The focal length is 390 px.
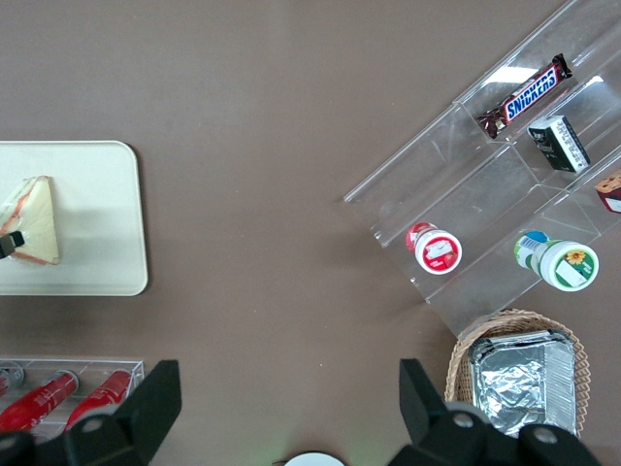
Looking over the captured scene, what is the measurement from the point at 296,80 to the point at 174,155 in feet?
0.717

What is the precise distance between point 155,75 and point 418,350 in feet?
1.992

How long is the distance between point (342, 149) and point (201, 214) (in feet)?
0.796

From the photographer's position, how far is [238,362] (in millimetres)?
662

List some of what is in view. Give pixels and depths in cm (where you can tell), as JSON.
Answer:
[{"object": "cream tray", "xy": [96, 213], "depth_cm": 61.3}, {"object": "sandwich", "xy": [34, 222]}]

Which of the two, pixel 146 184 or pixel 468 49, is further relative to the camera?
pixel 146 184

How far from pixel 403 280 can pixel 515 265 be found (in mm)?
165

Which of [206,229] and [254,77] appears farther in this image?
[206,229]

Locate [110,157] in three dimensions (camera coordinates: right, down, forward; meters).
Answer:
(-0.316, -0.111, 0.594)

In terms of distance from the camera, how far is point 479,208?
596mm

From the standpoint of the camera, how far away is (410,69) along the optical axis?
557 millimetres

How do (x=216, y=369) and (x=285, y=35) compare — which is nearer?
(x=285, y=35)

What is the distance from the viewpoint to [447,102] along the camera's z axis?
56.5 cm

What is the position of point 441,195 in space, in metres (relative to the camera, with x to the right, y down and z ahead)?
(0.192, -0.053, 0.590)

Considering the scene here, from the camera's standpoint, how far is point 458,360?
565 mm

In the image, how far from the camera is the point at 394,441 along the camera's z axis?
705mm

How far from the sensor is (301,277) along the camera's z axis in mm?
626

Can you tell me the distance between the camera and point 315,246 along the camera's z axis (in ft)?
2.016
